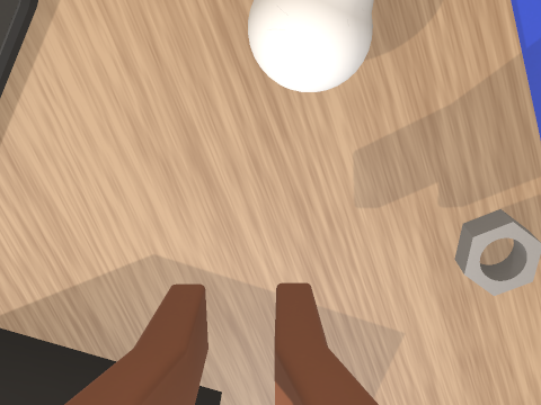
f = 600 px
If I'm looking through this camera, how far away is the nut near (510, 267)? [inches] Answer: Approximately 6.5 in.
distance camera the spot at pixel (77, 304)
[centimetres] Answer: Approximately 17.9 cm.
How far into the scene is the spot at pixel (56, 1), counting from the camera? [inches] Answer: Approximately 5.9 in.
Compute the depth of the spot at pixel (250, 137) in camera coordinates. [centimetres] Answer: Approximately 16.1 cm.
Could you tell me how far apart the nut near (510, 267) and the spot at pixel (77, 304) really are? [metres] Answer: Approximately 0.125 m.
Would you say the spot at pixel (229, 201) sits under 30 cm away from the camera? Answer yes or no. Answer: Yes.
